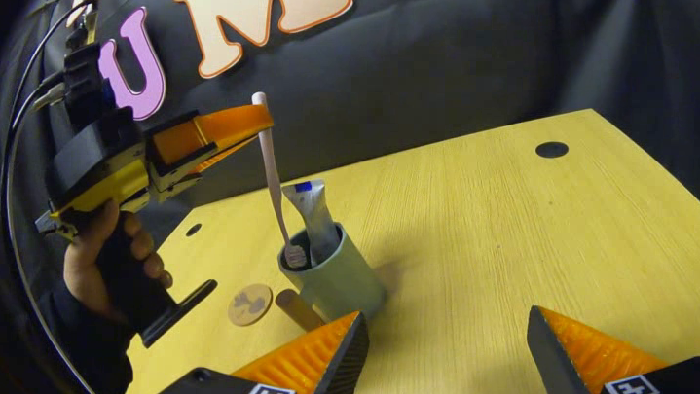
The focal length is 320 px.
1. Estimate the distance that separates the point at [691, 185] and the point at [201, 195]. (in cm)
131.9 cm.
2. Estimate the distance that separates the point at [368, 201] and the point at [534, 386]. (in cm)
40.3 cm.
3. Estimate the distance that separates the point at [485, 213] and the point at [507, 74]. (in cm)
33.9 cm.
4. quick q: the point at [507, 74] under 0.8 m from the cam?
Yes.
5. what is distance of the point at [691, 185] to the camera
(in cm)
39.3 cm.
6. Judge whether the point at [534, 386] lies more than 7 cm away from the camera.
Yes.
